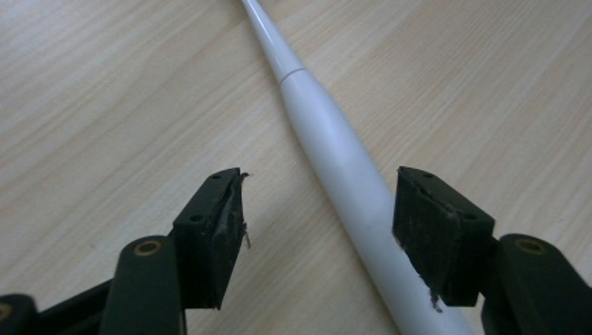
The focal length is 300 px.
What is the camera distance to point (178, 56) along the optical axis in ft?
0.516

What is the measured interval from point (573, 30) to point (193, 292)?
0.247 meters

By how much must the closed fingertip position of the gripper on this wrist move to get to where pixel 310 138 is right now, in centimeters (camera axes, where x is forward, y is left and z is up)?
(2.5, 0.3, 1.9)

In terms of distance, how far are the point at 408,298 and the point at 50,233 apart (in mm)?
147

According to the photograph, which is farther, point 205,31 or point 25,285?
point 205,31

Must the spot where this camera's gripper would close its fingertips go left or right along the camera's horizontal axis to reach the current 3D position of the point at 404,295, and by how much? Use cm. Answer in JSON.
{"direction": "right", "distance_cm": 2.6}

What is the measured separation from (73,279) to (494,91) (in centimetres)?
22.5

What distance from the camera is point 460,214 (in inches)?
2.74

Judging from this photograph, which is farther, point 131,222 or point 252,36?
point 252,36

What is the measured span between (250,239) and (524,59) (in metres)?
0.182

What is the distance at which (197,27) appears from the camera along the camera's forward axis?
163mm

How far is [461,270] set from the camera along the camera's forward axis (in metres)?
0.070

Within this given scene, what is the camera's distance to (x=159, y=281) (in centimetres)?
5.6

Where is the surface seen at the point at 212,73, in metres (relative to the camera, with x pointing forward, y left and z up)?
(0.156, 0.042, 0.049)

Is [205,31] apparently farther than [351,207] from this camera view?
Yes

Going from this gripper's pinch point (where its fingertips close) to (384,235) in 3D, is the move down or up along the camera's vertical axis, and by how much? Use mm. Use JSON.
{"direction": "down", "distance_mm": 18}

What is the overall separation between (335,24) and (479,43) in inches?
3.31

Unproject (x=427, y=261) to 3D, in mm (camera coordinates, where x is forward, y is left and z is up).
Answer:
(80, -35, -25)

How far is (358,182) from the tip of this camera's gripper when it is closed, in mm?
25

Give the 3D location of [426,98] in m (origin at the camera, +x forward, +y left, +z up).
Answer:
(0.160, -0.070, 0.036)

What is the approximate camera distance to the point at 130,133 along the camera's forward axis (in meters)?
0.144

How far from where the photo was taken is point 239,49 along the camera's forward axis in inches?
6.35

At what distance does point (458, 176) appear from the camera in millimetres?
150

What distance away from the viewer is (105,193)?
13.6cm

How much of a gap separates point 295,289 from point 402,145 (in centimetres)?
8.6
